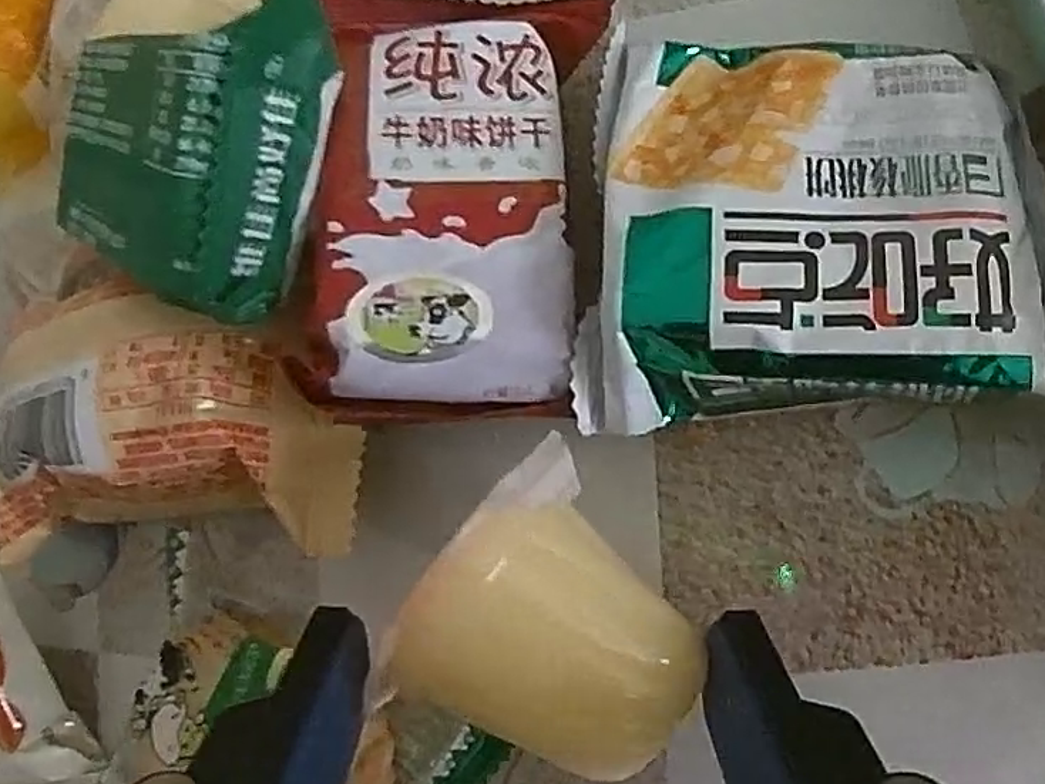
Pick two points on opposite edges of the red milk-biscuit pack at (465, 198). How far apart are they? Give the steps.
Actual span: about 3.8 cm
Opposite edges: (320, 184), (565, 209)
Span in pixels = sqrt((565 - 320)^2 + (209 - 184)^2) = 246 px
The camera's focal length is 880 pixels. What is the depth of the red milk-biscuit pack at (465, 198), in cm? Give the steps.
Depth = focal length * actual span / span in pixels = 880 * 3.8 / 246 = 13.6 cm
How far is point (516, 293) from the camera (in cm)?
12.9
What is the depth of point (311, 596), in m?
0.163
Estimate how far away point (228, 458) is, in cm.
14.0
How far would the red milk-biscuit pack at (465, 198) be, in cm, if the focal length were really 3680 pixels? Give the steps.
Depth = focal length * actual span / span in pixels = 3680 * 3.8 / 246 = 56.8 cm
